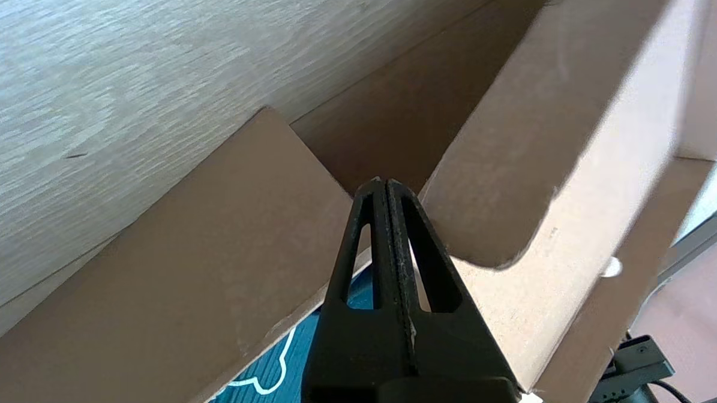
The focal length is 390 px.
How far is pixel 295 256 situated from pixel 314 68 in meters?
0.113

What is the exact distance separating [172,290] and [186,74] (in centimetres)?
10.5

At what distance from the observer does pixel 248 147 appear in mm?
209

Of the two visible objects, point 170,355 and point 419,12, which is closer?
point 170,355

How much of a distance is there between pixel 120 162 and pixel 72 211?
3.5 cm

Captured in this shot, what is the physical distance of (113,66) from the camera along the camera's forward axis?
0.170m

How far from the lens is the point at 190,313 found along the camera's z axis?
0.580 ft

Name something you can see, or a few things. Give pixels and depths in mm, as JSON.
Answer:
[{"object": "box wall", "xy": [146, 300], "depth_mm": 188}]

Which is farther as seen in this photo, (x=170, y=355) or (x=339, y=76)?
(x=339, y=76)

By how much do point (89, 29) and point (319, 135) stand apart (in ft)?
0.421

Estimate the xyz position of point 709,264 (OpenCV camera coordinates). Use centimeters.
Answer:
(93.9, 17.0, 105.0)

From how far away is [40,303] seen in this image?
209mm

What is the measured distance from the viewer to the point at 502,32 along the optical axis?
28.9 centimetres

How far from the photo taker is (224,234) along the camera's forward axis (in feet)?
0.623

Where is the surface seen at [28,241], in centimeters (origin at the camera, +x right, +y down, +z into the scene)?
(-16.4, 2.0, 18.8)

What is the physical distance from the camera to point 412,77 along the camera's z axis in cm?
26.8

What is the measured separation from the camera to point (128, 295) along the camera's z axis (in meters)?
0.193
